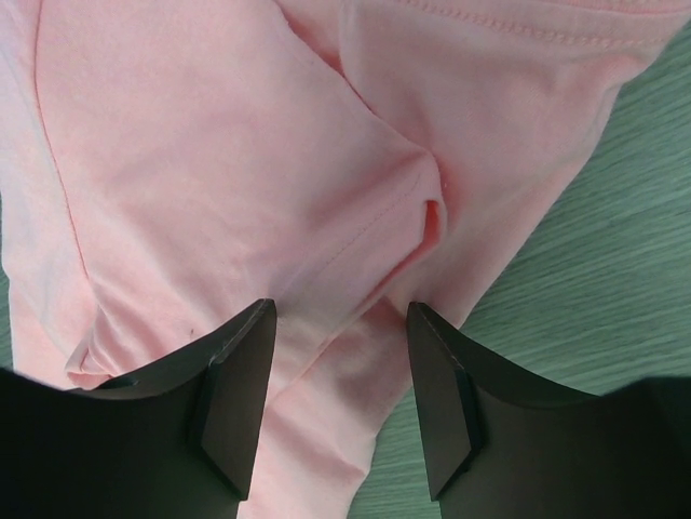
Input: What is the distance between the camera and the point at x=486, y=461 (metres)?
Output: 0.066
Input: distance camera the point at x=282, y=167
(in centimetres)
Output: 14.7
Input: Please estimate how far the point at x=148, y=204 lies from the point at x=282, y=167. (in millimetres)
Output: 65
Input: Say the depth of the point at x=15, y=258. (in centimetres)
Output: 21.5
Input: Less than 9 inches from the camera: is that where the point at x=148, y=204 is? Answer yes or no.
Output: Yes.
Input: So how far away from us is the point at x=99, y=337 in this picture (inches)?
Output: 7.8
